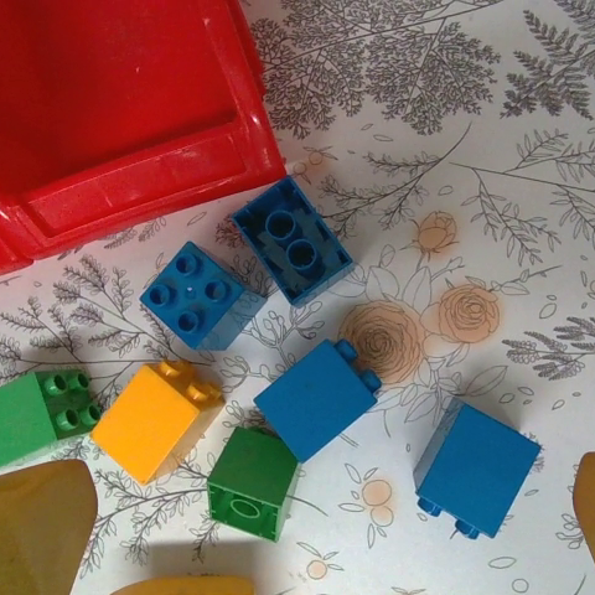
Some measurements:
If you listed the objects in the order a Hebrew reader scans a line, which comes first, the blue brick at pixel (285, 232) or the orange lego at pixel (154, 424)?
the blue brick
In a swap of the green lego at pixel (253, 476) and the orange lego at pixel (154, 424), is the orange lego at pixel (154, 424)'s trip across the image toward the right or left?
right
